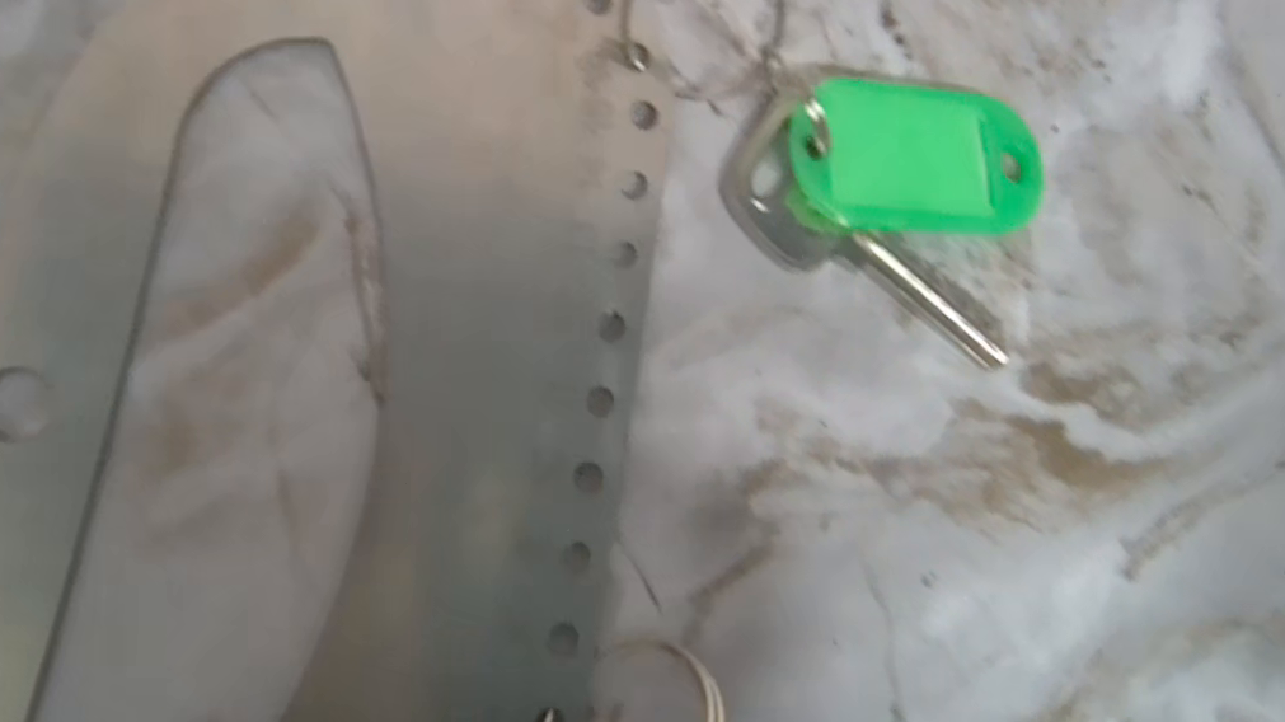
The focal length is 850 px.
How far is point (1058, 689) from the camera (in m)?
0.13
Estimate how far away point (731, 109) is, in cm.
13.2
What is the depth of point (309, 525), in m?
0.11
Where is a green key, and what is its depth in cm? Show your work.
Pixel: (908, 158)
Edge pixels: (913, 232), (916, 84)
Size in pixels = sqrt((916 - 913)^2 + (232 - 84)^2) = 148 px
Real size ≈ 2.2 cm
Depth = focal length * real size / size in pixels = 850 * 2.2 / 148 = 12.6 cm
